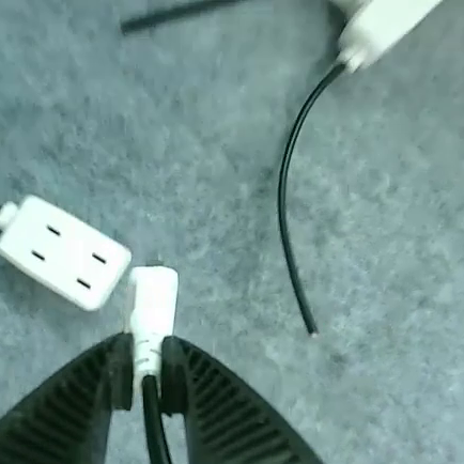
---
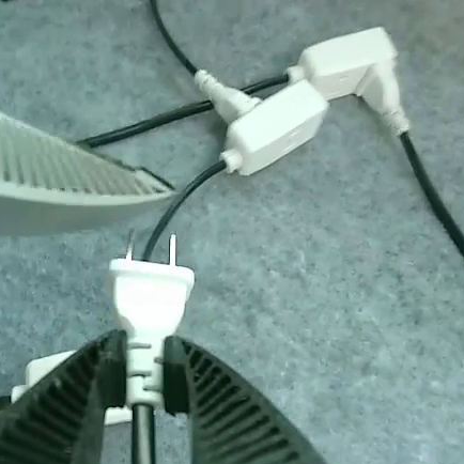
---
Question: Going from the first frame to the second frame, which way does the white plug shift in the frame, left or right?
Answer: right

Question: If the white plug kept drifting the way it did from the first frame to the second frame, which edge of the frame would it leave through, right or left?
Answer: right

